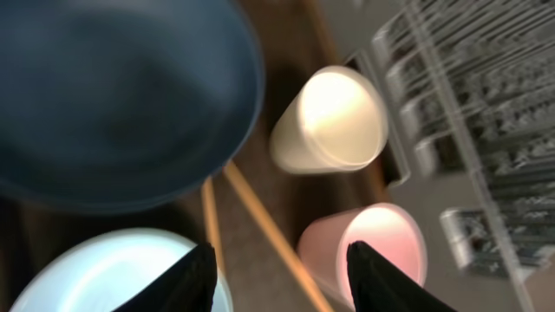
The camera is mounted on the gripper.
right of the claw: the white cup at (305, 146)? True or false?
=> true
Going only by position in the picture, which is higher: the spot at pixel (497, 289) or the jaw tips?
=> the jaw tips
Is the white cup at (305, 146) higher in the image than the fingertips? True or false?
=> true
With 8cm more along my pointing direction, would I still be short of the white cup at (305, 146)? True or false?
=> true
